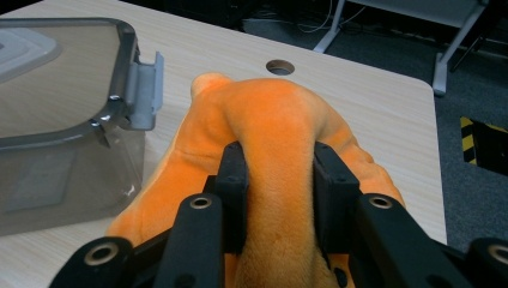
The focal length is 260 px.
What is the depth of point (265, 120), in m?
0.094
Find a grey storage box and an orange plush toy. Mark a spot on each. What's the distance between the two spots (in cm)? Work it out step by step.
Grey storage box: at (73, 153), depth ≈ 17.3 cm
Orange plush toy: at (264, 113), depth ≈ 9.6 cm
Gap across the image ≈ 12.6 cm
Depth gap = 17.3 - 9.6 = 7.7 cm
Distance = √(gap across the image² + depth gap²) = √(12.6² + 7.7²) = 14.8 cm
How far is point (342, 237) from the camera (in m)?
0.077
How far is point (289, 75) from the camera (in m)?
0.439
